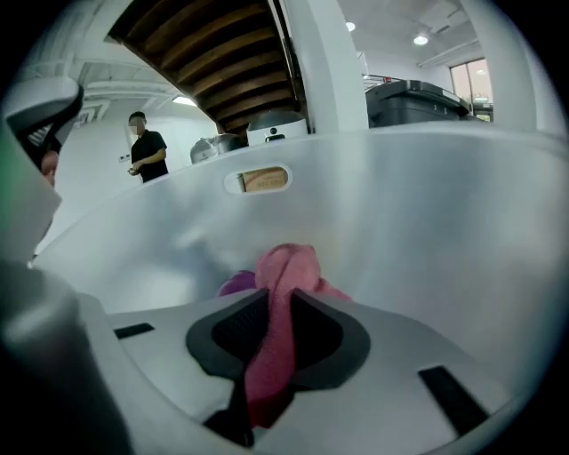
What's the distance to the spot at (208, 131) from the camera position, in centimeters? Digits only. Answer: 299.5
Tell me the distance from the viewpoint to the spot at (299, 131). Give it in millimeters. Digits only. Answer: 919
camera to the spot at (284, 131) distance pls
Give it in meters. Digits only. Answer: 0.897
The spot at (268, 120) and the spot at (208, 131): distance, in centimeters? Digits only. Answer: 340.3
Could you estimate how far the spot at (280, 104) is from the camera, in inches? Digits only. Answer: 60.5
